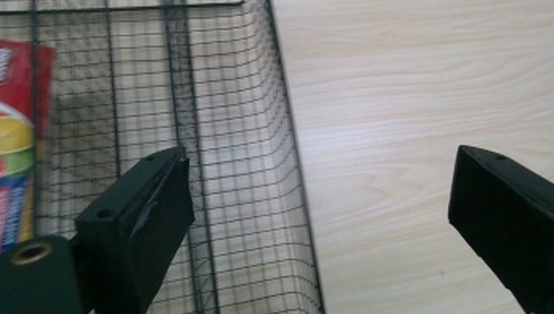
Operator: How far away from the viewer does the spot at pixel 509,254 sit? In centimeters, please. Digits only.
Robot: 7.6
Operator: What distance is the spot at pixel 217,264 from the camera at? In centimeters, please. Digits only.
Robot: 32.3
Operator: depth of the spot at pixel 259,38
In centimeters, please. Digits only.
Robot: 36.9
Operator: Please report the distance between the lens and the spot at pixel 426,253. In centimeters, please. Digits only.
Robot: 34.7
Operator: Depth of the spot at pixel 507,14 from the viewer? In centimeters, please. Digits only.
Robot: 42.7
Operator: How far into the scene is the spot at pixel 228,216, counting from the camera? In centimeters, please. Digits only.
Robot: 33.2
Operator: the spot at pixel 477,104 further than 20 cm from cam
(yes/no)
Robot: Yes
